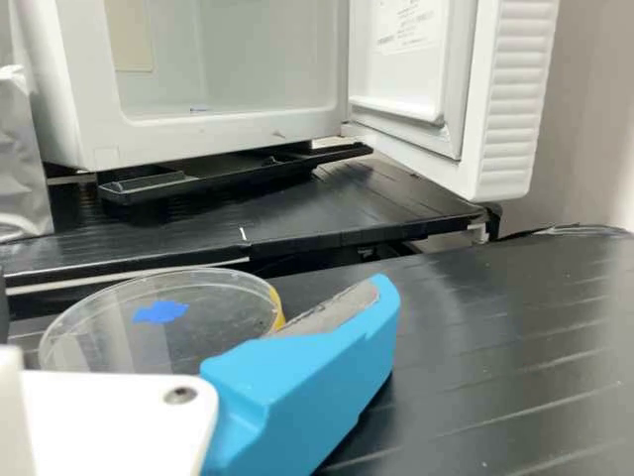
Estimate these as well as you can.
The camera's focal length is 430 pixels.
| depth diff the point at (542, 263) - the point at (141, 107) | -40.1 centimetres |
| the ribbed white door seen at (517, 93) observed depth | 22.9 centimetres |
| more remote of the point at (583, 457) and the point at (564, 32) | The point at (564, 32) |
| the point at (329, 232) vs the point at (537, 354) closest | The point at (537, 354) |
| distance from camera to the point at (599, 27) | 31.3 centimetres |
